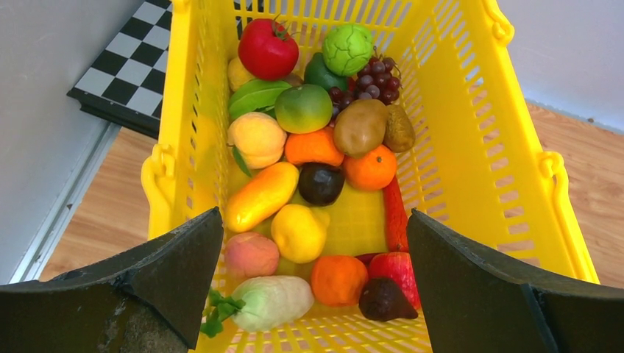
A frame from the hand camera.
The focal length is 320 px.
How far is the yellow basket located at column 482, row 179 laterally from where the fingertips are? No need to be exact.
Right by 17 cm
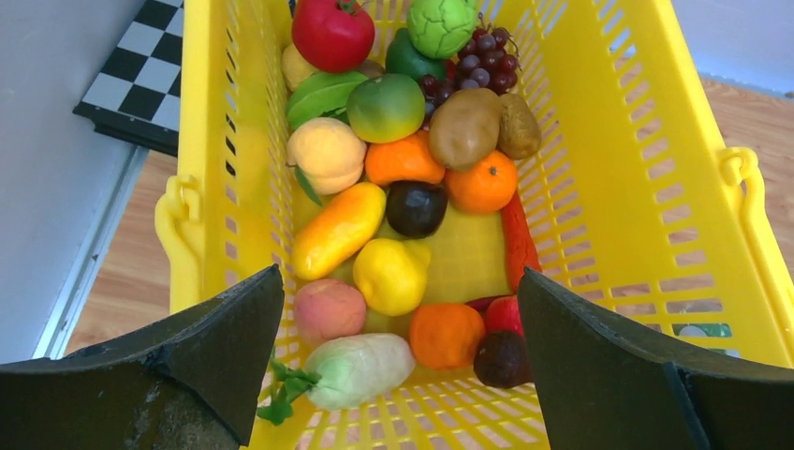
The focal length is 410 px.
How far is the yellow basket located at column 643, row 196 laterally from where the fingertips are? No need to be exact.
Right by 18 cm
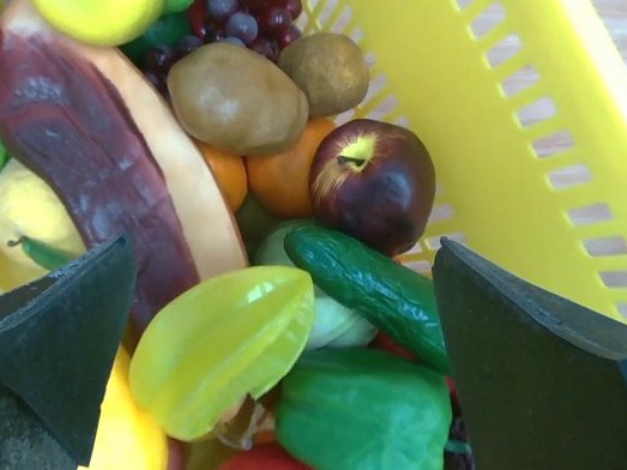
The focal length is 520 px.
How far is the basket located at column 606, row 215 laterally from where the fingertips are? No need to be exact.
Right by 13 cm
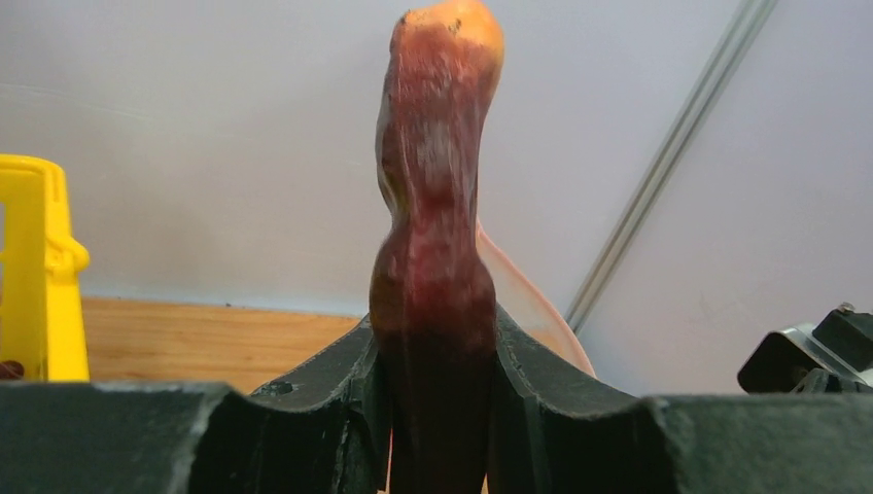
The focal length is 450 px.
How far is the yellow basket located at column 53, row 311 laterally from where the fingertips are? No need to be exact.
Left by 20 cm
